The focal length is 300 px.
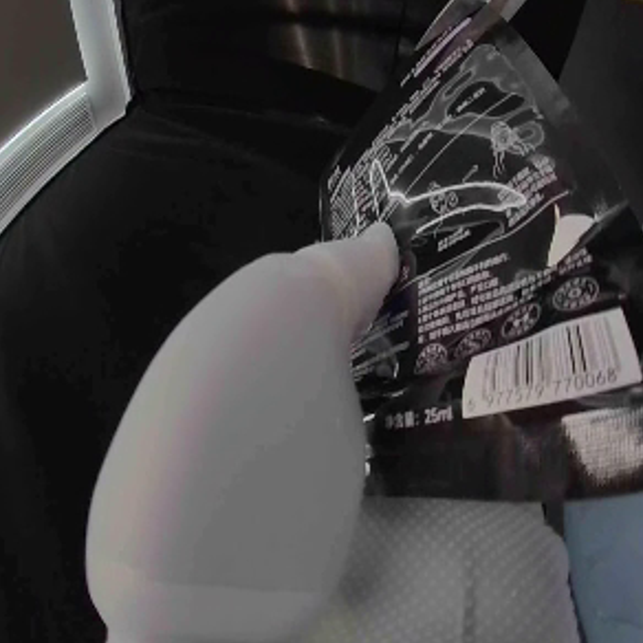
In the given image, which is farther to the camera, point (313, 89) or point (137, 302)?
point (313, 89)

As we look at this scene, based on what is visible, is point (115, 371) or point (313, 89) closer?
point (115, 371)

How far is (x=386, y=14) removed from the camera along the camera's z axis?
0.736m

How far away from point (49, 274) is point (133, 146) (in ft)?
1.882

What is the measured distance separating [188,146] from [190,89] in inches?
9.08

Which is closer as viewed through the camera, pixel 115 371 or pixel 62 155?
pixel 115 371

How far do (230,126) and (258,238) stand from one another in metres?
0.514

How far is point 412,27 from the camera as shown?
740mm

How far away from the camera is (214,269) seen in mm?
768

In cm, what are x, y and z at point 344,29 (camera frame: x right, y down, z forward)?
(8.4, -75.8, 80.1)

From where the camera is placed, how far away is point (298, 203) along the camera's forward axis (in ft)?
3.021

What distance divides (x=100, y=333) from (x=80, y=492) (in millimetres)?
320

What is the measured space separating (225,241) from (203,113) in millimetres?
615

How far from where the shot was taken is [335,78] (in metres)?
0.925

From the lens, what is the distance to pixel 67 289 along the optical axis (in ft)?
2.230

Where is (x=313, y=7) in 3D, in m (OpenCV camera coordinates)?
(-0.016, -0.810, 0.767)

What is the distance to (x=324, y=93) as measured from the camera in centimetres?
97.5

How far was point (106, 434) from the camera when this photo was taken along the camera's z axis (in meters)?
0.530

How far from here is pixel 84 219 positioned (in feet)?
2.656

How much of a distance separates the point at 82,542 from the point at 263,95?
4.075 ft

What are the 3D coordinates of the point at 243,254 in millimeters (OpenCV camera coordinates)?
(-216, -149, 803)
